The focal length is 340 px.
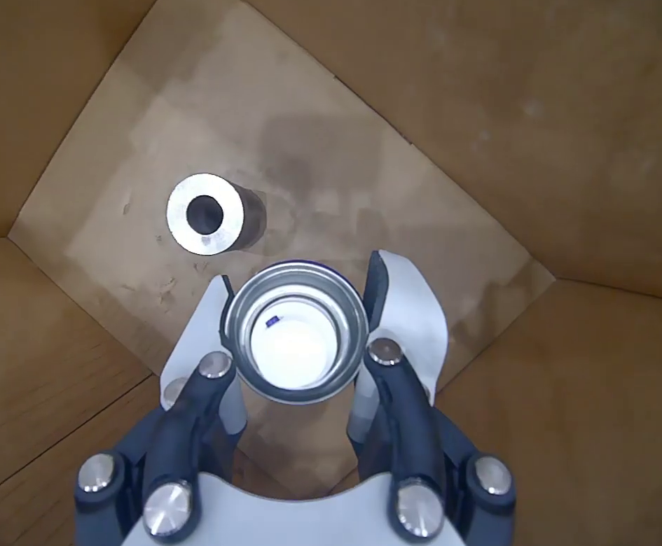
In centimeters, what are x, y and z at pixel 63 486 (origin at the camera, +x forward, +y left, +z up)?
(14.2, 11.8, -9.5)

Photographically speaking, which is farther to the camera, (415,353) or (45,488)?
(45,488)

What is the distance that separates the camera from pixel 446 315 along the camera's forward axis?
20.7 centimetres

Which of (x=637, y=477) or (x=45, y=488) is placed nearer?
(x=637, y=477)

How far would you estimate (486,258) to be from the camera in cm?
20.0

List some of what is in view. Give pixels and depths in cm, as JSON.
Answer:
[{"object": "box floor", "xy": [377, 173], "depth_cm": 19.9}, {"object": "short metal cylinder", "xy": [213, 222], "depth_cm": 16.4}, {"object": "upright spray can", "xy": [293, 334], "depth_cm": 9.2}]

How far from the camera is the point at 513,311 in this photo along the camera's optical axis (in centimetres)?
20.3

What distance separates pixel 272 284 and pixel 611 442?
0.122 m

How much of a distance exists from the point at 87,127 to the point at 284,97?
0.131 m

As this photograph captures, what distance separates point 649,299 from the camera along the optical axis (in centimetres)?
13.7

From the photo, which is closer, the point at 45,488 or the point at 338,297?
the point at 338,297

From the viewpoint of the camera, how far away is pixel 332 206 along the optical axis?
20.4 cm

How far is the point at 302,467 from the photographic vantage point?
0.748 feet

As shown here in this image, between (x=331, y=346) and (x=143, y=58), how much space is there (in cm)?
22.0

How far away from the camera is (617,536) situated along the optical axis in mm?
92

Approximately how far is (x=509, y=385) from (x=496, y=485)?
11.9 cm

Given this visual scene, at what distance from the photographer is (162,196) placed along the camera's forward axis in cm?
21.1

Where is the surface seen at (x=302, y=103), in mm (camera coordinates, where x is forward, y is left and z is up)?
(195, 17, 100)
